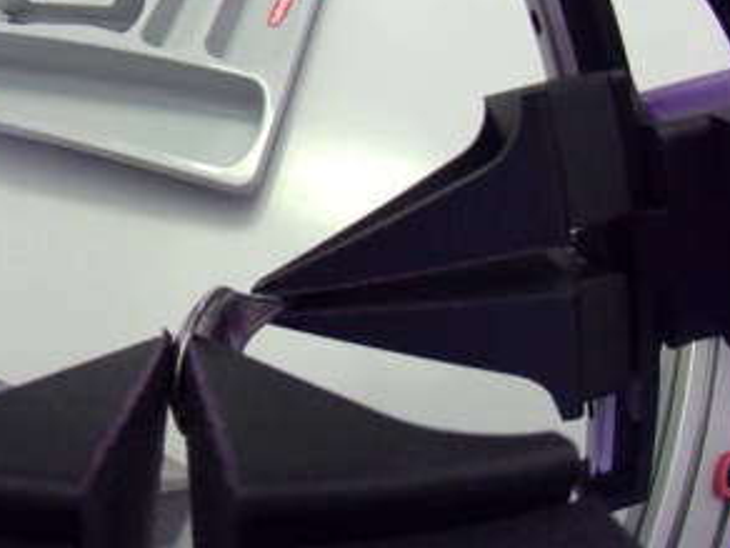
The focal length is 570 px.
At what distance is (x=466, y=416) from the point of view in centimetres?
34.1

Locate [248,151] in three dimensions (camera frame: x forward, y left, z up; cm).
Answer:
(38.7, 8.1, 8.6)

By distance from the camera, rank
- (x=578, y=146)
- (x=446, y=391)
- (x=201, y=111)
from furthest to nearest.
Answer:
1. (x=201, y=111)
2. (x=446, y=391)
3. (x=578, y=146)

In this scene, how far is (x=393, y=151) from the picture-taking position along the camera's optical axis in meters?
0.396

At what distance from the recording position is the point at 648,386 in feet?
0.424

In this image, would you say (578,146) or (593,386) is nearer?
(578,146)

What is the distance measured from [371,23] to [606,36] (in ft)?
1.169

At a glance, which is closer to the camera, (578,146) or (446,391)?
(578,146)

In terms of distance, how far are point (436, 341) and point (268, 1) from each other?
15.76 inches

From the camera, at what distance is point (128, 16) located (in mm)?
408

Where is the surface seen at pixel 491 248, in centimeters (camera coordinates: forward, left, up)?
(11.8, -2.7, 0.5)

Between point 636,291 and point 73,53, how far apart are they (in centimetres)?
41.4

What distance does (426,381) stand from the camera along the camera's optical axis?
1.138ft

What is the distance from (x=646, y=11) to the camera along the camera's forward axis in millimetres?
464

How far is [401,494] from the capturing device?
46mm

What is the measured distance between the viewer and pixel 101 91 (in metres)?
0.398

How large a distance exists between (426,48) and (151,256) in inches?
10.48
